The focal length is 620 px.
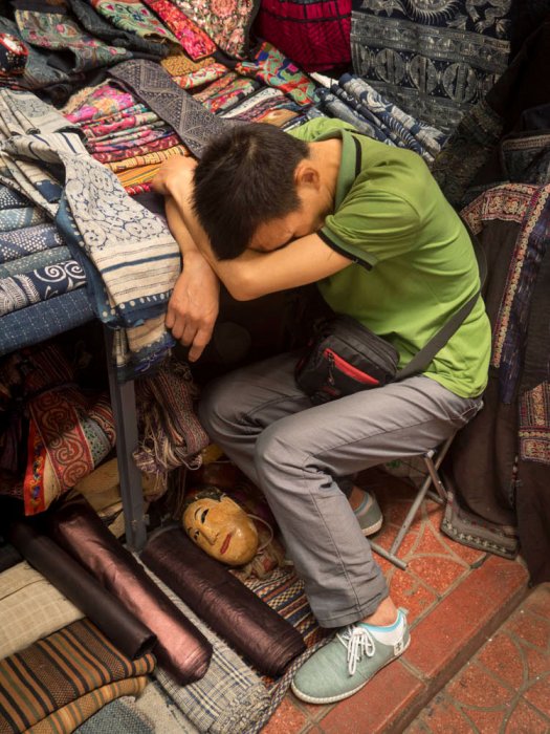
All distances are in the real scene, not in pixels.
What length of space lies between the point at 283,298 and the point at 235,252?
28.6 inches

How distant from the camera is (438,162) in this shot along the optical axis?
1717 mm

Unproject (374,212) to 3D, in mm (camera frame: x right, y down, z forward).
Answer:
(193, -300, 1203)

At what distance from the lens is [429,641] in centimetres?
162

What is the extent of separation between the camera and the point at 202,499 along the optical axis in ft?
5.75

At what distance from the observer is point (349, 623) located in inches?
58.1

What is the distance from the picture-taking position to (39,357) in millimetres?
1569

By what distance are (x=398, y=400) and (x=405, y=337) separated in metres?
0.15

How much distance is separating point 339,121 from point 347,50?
36 centimetres

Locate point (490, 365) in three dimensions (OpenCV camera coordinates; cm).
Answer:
(58, 0, 168)

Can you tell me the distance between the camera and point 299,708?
1477 mm

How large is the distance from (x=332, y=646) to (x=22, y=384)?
99 centimetres

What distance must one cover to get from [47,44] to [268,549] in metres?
1.44

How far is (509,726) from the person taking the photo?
153cm

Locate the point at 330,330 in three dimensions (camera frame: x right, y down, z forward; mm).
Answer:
(132, -86, 1472)

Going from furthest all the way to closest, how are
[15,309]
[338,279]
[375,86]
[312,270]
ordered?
1. [375,86]
2. [338,279]
3. [312,270]
4. [15,309]

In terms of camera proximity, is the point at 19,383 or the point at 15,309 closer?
the point at 15,309

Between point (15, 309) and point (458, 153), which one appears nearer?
point (15, 309)

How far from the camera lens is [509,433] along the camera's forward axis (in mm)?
1716

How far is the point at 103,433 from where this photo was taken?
59.3 inches

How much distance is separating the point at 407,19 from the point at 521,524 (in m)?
1.43

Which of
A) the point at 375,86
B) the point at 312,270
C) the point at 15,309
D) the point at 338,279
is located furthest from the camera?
the point at 375,86
